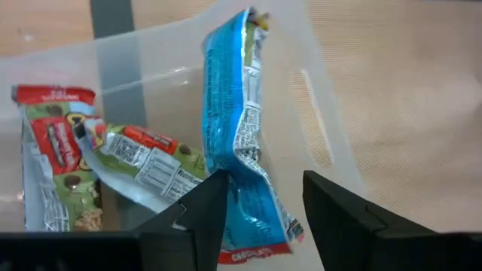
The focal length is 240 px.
The tub at pixel (302, 98) sits on which side of the fingers, left or right? Right
You're trying to reach the blue bar at pixel (234, 143). Move left or right? Left
Camera-to-blue bar at pixel (234, 143) range? No need to be exact. 10 centimetres
Please tell me how far I should go up or down in the gripper's own frame to center on the blue bar at pixel (234, 143). No need to be exact. 2 centimetres up
What depth would a depth sensor at the camera report for the tub at pixel (302, 98)? No need to be exact. 21 centimetres
